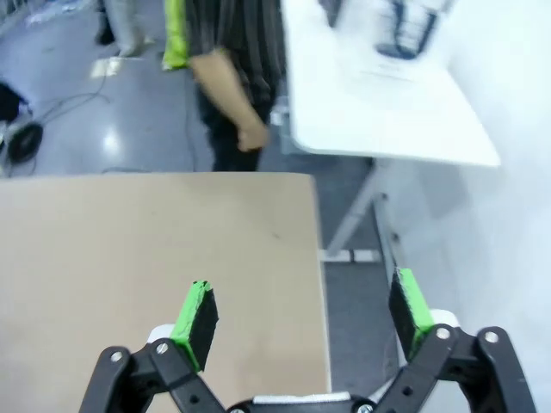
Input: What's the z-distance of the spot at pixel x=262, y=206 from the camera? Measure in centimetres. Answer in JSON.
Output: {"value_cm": 62.3}
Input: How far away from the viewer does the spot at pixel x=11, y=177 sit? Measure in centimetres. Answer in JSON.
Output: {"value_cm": 155.0}
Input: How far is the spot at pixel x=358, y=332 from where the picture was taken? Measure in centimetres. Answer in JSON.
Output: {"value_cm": 136.3}
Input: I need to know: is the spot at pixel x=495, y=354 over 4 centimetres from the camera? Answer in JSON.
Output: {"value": true}
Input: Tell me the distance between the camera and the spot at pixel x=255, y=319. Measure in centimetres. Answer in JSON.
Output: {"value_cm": 48.9}
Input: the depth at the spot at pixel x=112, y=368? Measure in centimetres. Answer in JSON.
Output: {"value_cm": 7.7}
